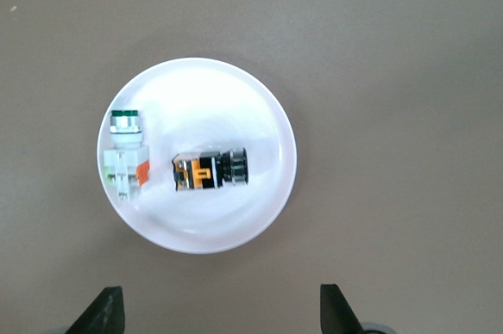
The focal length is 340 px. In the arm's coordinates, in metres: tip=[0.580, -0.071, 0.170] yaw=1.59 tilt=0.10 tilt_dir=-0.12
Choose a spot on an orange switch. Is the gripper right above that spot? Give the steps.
Orange switch: pixel (210, 170)
Spot straight below the gripper: (233, 193)
Offset right in the image ≈ -0.017 m
Offset up in the image ≈ 0.031 m
Image right, in the arm's axes = (cos(yaw), sin(yaw)) = (cos(1.59), sin(1.59)) = (-0.019, 1.000)
Image up, in the arm's axes = (-sin(yaw), cos(yaw)) = (-1.000, -0.019)
Move = offset right × image right + offset up × image up = -0.017 × (-0.019, 1.000) + 0.031 × (-1.000, -0.019) = (-0.031, -0.018) m
New position = tip + move = (0.580, -0.071) + (-0.031, -0.018) = (0.549, -0.089) m
Length of the move = √((-0.031)² + (-0.018)²) = 0.036 m
Lined up (within 0.02 m)? 0.036 ≥ 0.02, so no
